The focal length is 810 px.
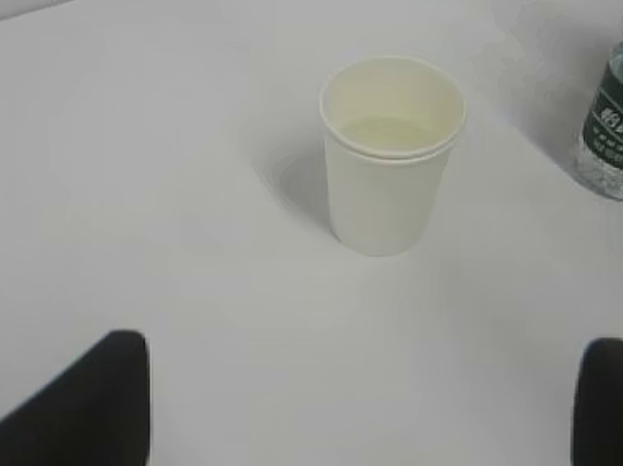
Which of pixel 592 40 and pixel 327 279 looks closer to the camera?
pixel 327 279

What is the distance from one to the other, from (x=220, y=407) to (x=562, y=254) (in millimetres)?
199

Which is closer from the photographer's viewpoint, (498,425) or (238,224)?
(498,425)

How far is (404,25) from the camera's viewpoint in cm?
57.9

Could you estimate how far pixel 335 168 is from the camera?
15.69 inches

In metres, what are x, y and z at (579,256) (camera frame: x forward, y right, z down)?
(0.438, 0.146, 0.013)

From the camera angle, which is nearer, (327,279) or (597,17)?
(327,279)

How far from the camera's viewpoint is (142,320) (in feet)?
1.334

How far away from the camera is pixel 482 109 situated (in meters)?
0.518

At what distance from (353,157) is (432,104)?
0.216ft

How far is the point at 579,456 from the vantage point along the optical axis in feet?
0.389

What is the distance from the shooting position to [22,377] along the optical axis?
1.262ft

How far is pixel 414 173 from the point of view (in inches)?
15.01

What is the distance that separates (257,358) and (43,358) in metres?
0.098

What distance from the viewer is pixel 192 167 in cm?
47.8

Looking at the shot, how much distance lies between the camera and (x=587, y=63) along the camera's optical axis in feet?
1.818

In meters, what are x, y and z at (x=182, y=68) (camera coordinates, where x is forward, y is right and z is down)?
(0.539, -0.087, -0.110)

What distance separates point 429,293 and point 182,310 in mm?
125

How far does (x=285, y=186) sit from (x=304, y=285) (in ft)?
0.235

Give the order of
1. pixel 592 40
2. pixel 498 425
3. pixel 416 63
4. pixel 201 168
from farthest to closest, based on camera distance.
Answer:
pixel 592 40
pixel 201 168
pixel 416 63
pixel 498 425

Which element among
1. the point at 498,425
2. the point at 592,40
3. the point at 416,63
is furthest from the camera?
the point at 592,40

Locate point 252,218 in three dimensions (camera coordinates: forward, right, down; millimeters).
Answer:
(452, -32, -8)
